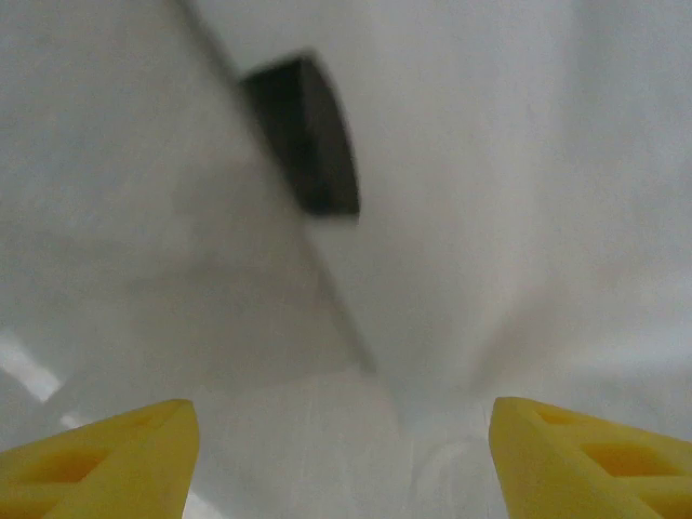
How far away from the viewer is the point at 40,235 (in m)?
0.109

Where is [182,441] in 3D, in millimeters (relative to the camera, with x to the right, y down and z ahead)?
(-32, 37, 87)

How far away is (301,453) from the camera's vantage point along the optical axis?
134mm

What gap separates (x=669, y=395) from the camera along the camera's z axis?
0.168 metres

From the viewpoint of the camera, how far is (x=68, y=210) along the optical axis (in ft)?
0.359

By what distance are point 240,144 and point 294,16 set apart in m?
0.038

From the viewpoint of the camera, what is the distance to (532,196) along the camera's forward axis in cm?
14.1

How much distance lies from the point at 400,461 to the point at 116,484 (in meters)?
0.102

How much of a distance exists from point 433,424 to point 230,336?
75 millimetres

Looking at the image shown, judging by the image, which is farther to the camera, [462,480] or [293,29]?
[462,480]

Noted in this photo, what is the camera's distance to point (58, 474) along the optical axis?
0.071 metres

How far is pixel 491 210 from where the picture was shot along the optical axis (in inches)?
5.45

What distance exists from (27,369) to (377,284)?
0.327 ft

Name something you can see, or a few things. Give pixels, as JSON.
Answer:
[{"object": "small dark tag", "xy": [308, 135]}]

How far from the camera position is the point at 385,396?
138 millimetres

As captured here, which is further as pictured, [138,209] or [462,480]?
[462,480]

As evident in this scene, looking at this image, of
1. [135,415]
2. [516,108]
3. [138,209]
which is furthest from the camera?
[516,108]

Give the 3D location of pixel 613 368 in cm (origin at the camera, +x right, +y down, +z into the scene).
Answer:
(10.4, 4.1, 16.0)
